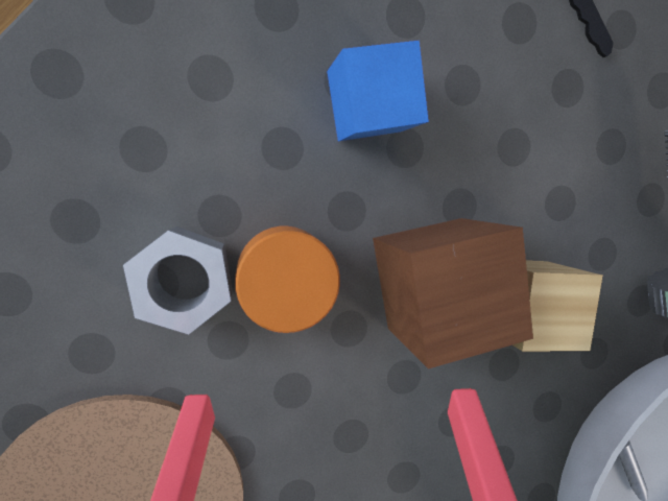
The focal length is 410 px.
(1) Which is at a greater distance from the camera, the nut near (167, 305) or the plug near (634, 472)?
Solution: plug
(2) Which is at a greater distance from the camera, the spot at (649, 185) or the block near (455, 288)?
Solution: spot at (649, 185)
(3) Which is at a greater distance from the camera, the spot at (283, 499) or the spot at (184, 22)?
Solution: spot at (283, 499)
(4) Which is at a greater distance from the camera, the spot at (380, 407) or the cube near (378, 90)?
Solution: spot at (380, 407)
